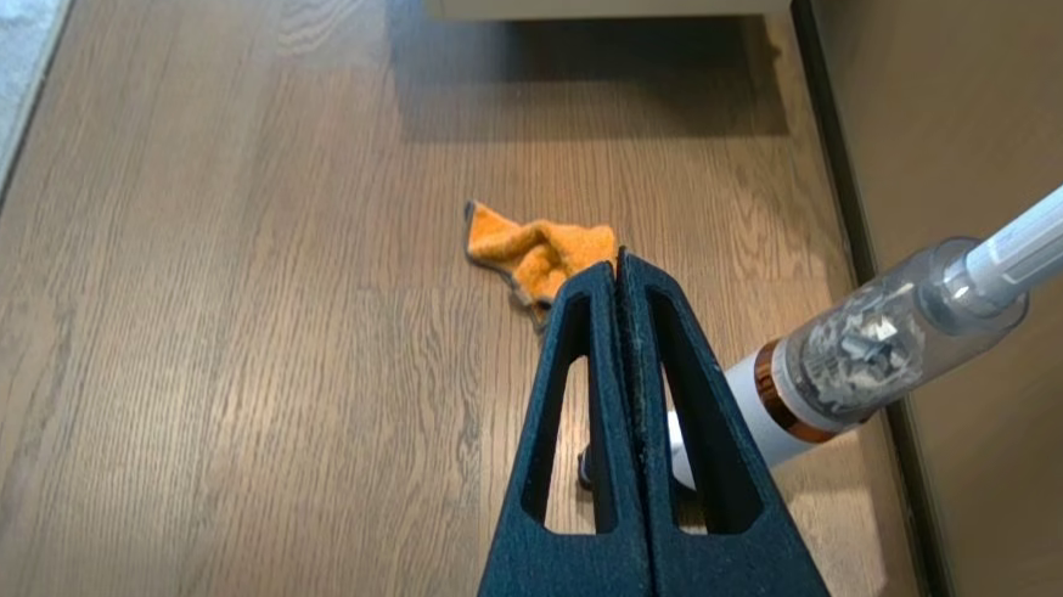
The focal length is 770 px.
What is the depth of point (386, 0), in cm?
97.1
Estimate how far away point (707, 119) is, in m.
0.883
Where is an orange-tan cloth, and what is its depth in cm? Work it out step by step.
Position in the image: (536, 252)
Edges: (527, 307), (543, 220)
Size in pixels = √((543 - 527)² + (307 - 220)²) = 88 px
Physical size ≈ 8.5 cm
Distance from the camera = focal length × physical size / size in pixels = 770 × 8.5 / 88 = 74.4 cm
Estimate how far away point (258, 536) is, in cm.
66.9
